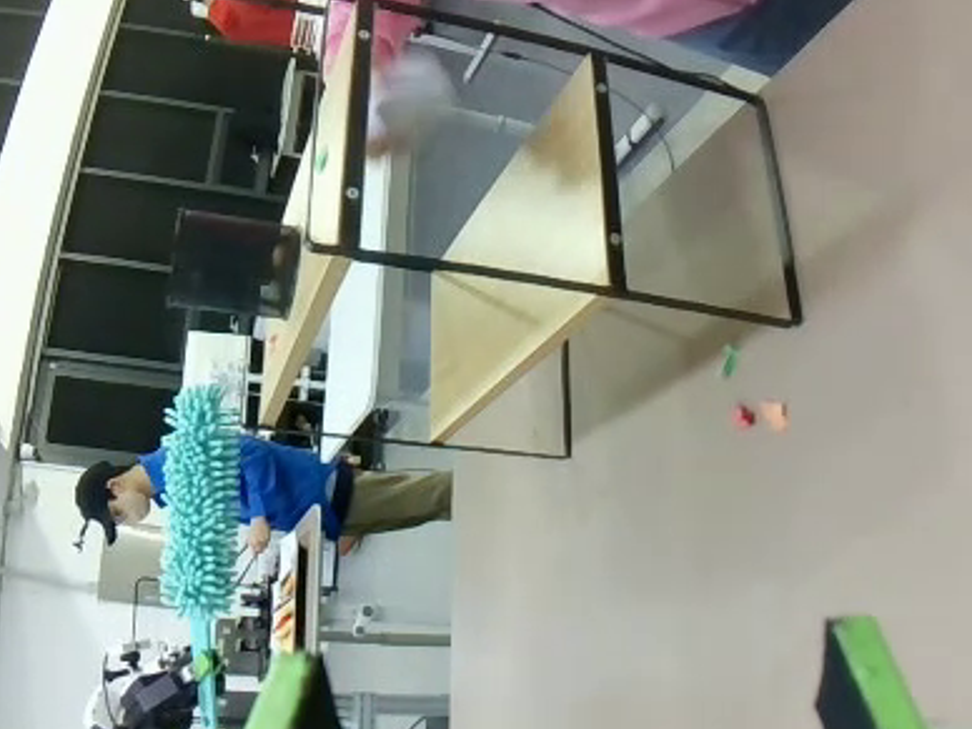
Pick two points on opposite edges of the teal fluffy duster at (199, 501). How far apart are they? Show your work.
True span ≈ 7.9 cm
Endpoints: (167, 501), (235, 502)
Span in the image = √((235 - 167)² + (502 - 501)²) = 68 px
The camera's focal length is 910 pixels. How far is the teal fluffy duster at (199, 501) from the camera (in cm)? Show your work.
Depth = focal length · true span / span in the image = 910 · 7.9 / 68 = 105.7 cm
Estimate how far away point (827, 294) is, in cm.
59.8
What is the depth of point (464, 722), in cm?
113.4
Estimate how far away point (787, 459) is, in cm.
62.1
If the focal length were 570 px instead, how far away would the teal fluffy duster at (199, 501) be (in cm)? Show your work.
Depth = focal length · true span / span in the image = 570 · 7.9 / 68 = 66.2 cm
